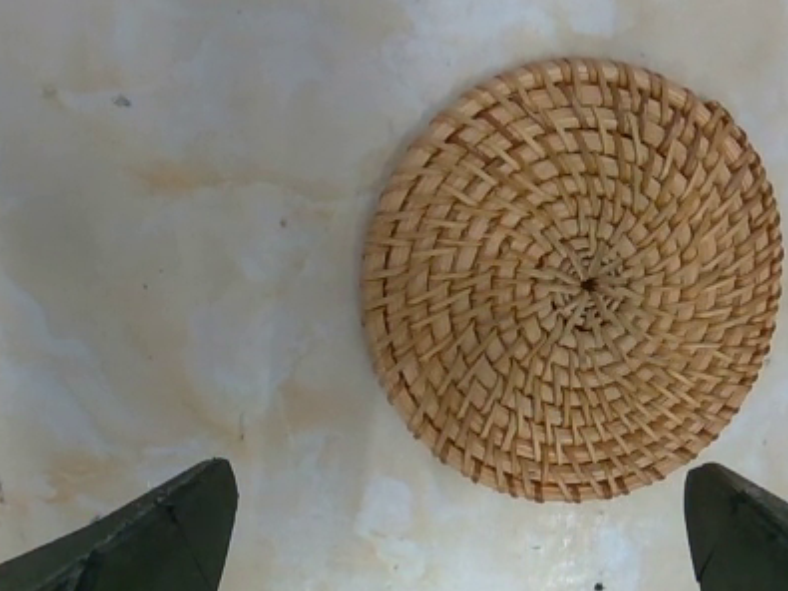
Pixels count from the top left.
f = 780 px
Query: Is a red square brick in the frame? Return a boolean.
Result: false
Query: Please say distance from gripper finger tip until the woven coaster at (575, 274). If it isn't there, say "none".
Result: approx. 2.6 inches
